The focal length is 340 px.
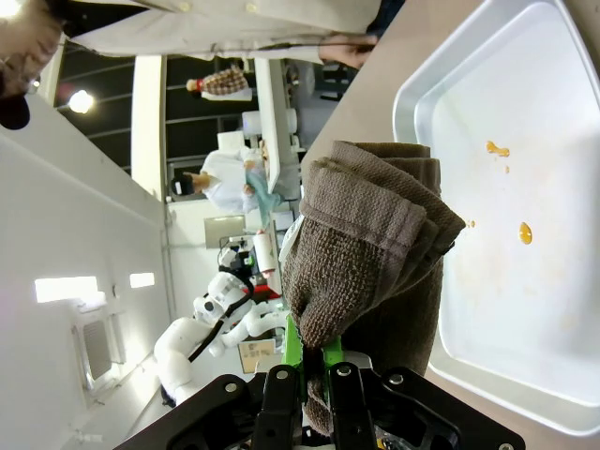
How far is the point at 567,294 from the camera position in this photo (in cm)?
20.9

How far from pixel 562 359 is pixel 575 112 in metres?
0.20

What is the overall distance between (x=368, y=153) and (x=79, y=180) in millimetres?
3511

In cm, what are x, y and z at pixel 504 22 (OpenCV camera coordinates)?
(17.9, -18.2, 21.9)

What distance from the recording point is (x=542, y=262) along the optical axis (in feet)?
0.78

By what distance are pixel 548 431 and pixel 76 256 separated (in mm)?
3324

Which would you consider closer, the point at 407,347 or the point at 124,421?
the point at 407,347

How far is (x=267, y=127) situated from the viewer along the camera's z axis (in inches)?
79.52

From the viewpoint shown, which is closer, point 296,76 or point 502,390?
point 502,390

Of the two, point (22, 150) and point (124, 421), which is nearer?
point (22, 150)

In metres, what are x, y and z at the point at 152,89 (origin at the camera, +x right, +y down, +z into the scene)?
(-2.643, -2.549, 5.391)

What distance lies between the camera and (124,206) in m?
4.08

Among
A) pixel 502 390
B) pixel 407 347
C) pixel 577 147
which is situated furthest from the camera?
pixel 502 390

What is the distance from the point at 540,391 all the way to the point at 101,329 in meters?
3.50

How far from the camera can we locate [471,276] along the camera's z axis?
0.34 metres

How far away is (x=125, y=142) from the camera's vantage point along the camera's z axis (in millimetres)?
5291

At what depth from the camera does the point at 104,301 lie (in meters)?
3.07

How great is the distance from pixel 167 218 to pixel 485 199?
5900 millimetres

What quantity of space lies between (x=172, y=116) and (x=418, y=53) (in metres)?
6.07

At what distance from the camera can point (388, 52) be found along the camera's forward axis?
454 mm

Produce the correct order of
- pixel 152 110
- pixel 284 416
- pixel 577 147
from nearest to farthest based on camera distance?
pixel 284 416 < pixel 577 147 < pixel 152 110

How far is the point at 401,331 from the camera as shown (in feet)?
0.47

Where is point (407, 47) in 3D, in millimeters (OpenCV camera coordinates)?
(145, -249, 401)
